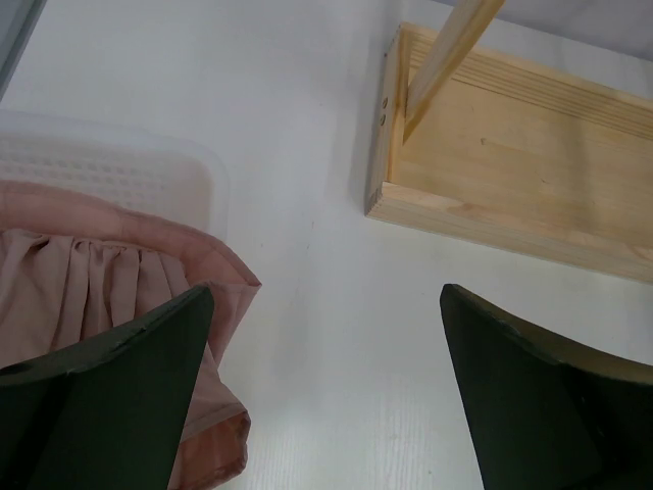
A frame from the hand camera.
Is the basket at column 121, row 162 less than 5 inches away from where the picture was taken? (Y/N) N.
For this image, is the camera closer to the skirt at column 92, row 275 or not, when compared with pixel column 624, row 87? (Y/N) Y.
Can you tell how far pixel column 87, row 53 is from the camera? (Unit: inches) 16.2 inches.
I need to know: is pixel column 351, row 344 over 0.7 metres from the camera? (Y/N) N.
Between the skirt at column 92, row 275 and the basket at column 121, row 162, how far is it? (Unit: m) 0.137 metres.
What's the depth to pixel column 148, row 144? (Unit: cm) 35.8 centimetres.
